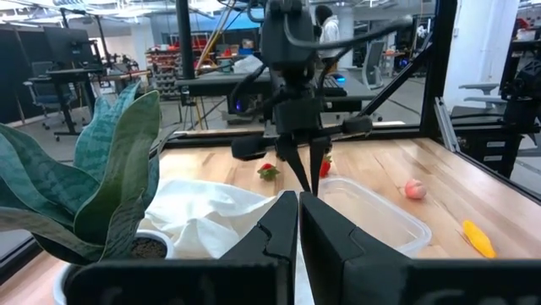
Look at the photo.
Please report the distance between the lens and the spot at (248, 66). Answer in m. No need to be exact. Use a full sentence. In this image, the depth of the spot at (248, 66) is roughly 1.27 m.
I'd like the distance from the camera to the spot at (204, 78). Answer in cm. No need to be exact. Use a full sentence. Measured from the camera, the spot at (204, 78) is 115 cm away.
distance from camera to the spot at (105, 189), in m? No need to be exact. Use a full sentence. Measured from the camera, the spot at (105, 189) is 0.19 m away.
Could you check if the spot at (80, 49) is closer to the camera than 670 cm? Yes.
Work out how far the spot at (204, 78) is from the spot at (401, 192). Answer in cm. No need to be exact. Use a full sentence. The real-world distance between the spot at (204, 78) and the spot at (401, 192) is approximately 93 cm.
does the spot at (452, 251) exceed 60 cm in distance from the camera No.
